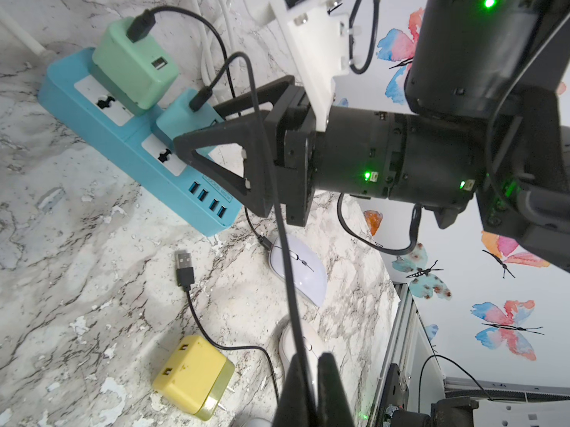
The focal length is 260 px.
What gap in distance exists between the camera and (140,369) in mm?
198

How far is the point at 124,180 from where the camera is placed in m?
0.226

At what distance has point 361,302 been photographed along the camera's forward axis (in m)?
0.458

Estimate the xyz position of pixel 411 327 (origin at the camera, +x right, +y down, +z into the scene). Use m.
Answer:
(0.305, 0.256, 0.594)

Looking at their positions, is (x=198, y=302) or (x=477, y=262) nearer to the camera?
(x=198, y=302)

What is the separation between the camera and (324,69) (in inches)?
5.69

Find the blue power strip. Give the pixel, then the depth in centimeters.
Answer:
[92,114], 19.3 centimeters

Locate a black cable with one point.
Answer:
[285,261]

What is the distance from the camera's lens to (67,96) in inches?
7.35

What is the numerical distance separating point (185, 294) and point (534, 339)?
29.13 inches

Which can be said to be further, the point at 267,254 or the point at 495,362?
the point at 495,362

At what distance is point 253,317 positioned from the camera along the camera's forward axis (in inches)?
11.07

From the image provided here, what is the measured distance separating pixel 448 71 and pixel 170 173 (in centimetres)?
20.3

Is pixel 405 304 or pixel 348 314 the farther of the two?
pixel 405 304

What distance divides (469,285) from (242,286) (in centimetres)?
55.6

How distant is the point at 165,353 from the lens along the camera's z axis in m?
0.213

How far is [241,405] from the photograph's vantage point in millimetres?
247

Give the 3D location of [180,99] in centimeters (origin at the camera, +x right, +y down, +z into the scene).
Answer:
(-7.4, -7.7, 19.4)

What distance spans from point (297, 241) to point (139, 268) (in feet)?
0.592
